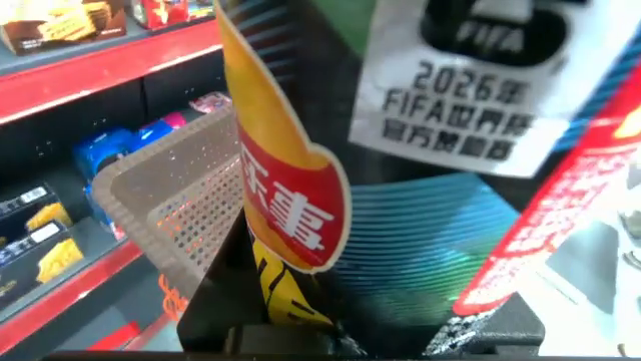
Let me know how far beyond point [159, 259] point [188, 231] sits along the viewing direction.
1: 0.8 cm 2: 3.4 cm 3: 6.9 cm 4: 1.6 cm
3
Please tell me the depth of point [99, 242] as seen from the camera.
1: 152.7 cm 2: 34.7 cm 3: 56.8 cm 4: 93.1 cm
3
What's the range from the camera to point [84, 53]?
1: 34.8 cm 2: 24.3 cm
1
